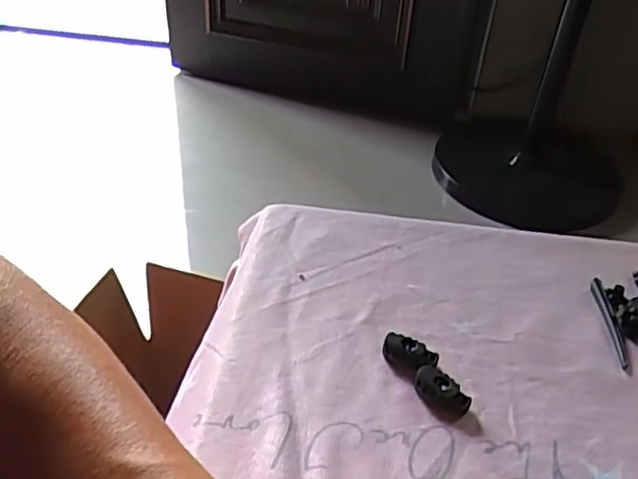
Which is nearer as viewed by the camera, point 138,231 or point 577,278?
point 577,278

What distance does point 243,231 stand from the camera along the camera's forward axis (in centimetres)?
43.9

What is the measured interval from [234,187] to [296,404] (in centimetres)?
113.3

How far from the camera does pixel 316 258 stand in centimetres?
38.5

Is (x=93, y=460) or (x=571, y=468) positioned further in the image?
(x=571, y=468)

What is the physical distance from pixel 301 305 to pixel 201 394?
0.076 metres

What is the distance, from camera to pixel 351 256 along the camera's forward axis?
0.389 m

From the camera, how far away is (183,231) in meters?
1.460

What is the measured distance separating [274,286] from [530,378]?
14.6 cm

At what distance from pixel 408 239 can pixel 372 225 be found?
26 mm

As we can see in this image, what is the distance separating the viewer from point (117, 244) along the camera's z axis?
165.4 centimetres

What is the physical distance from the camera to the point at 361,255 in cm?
38.9

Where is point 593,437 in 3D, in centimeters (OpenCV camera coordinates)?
(13.0, 9.4, 29.9)

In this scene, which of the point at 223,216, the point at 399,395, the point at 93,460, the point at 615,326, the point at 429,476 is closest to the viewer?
the point at 93,460

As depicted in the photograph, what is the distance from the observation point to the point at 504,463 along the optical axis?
0.937 feet

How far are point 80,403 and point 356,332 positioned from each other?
0.153 metres

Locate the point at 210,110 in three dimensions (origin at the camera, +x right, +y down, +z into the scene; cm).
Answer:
(-24.7, -29.6, 146.3)

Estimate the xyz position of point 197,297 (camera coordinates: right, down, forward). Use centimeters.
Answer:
(-12.8, 6.1, 67.8)

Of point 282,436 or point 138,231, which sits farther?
point 138,231

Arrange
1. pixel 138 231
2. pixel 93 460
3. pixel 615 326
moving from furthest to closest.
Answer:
pixel 138 231, pixel 615 326, pixel 93 460

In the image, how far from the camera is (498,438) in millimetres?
296

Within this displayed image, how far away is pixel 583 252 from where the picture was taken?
0.405 meters

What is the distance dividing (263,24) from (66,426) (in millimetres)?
1385
